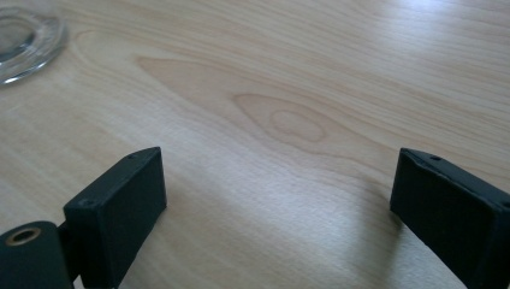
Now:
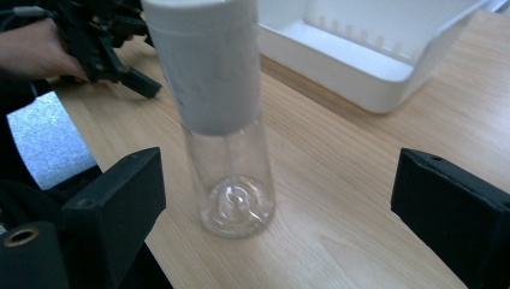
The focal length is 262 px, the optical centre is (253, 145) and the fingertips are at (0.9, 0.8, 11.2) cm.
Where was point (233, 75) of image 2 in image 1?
out of view
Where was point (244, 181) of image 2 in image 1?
[18, 14]
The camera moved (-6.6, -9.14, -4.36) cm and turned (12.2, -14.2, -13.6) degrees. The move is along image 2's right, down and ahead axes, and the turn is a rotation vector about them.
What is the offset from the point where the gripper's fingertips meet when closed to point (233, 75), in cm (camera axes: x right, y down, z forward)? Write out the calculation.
Match in image 1: out of view, so can't triangulate
Depth ≈ 10.8 cm
Right of the camera = (x − centre x) × depth ÷ focal length = (233 − 253) × 10.8 ÷ 262 = -0.8 cm
Down from the camera = (y − centre y) × depth ÷ focal length = (75 − 145) × 10.8 ÷ 262 = -2.9 cm
Offset = (right, down, depth) − fingertips = (-0.8, -2.9, 10.8) − (0.9, 0.8, 11.2) = (-1.7, -3.7, -0.4) cm
Between the fingers? no
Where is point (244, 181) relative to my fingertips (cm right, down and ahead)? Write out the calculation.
Match in image 1: (18, 14)
Lens distortion: small
Without the rotation = (18, 14) rotated by (-12.2, 14.2, 13.6) degrees = (150, 58)
Disparity in y = 58 − 181 = -123 px
Pixels from centre = 58 − 145 = -87 px
Depth = (focal length × move down − pixels from centre × move ahead) ÷ disparity = (262 × (-9.14) − (-87) × (-4.36)) ÷ (-123) = (-2394.68 − 379.32) ÷ (-123) = -2774 ÷ (-123) = 22.6 cm
Right of the camera = (x − centre x) × depth ÷ focal length = (244 − 253) × 22.6 ÷ 262 = -0.8 cm
Down from the camera = (y − centre y) × depth ÷ focal length = (181 − 145) × 22.6 ÷ 262 = 3.1 cm
Offset = (right, down, depth) − fingertips = (-0.8, 3.1, 22.6) − (0.9, 0.8, 11.2) = (-1.7, 2.3, 11.4) cm
Between the fingers? no
